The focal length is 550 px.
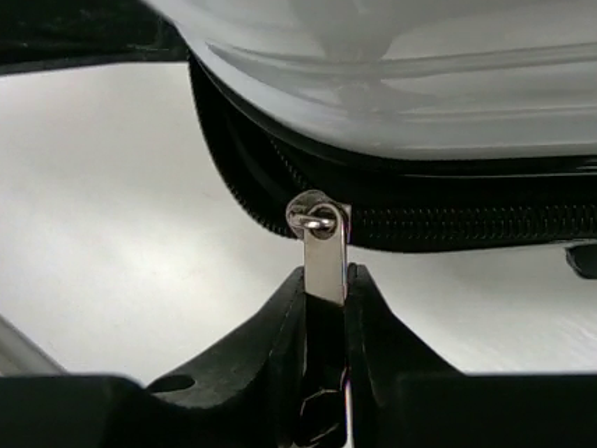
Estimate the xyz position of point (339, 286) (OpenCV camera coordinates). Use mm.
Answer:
(9, 14, 122)

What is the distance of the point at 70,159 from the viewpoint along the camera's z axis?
0.311m

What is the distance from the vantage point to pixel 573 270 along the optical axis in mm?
218

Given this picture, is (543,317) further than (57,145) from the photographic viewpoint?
No

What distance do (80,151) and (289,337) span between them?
249mm

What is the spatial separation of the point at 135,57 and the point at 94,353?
0.606 feet

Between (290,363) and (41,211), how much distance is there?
272 millimetres

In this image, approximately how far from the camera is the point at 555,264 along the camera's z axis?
221mm

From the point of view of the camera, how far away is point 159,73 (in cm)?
29.4

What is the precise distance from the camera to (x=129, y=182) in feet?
0.973

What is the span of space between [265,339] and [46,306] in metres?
0.252

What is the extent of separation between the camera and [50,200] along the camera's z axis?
0.314 metres

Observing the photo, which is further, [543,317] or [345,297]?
[543,317]

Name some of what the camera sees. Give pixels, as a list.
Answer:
- white shell [487, 46]

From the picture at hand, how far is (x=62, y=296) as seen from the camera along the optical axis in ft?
1.005

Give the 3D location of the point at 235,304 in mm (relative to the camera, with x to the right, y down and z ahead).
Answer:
(-30, 39, 271)

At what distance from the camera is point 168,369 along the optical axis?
28.1 cm

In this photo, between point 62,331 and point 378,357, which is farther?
point 62,331
